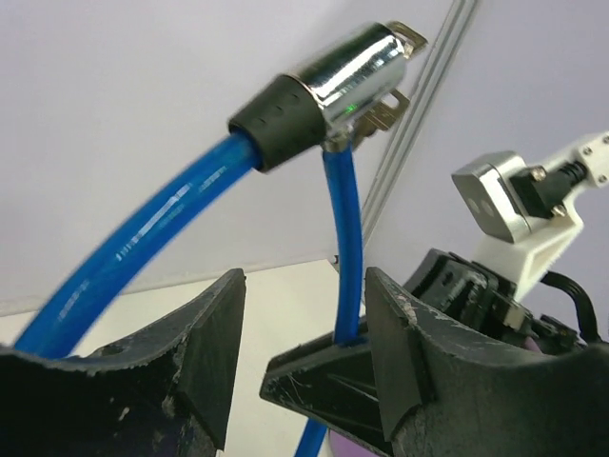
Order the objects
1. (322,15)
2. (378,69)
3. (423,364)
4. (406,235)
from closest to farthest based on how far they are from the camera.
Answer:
(423,364)
(378,69)
(322,15)
(406,235)

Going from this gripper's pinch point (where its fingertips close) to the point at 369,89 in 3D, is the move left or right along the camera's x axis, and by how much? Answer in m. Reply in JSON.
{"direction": "right", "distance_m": 0.021}

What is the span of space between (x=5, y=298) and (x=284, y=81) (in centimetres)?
66.5

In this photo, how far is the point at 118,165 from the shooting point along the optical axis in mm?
530

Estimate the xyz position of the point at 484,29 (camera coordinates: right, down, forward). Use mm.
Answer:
(296, -338, 624)

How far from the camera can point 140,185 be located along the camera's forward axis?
1.855 ft

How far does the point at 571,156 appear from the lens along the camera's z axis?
0.16 meters

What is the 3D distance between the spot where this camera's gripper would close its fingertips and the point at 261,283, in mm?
655

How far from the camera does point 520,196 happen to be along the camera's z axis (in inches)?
6.70

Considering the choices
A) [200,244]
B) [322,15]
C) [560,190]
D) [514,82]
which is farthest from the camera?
[200,244]

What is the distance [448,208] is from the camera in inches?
28.06

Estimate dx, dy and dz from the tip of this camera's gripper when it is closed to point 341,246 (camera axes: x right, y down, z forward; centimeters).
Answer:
(1.6, -1.1, 1.5)

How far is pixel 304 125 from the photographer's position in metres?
0.11

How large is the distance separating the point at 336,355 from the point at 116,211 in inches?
19.91

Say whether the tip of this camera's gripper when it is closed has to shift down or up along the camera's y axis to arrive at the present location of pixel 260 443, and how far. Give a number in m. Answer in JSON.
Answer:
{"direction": "down", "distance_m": 0.290}

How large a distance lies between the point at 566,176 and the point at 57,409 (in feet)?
0.62

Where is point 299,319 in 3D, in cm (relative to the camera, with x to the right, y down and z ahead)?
(-2.2, 18.2, 73.9)

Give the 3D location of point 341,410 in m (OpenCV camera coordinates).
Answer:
(0.015, 0.092, 0.185)

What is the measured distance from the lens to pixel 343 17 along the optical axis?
578 millimetres

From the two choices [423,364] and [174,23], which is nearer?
[423,364]

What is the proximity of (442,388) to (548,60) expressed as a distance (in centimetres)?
65.4

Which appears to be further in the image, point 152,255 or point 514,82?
point 514,82

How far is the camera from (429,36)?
2.228 feet

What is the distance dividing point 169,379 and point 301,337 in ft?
2.17

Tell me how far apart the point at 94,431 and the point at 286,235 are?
2.495 feet

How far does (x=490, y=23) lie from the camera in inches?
24.25
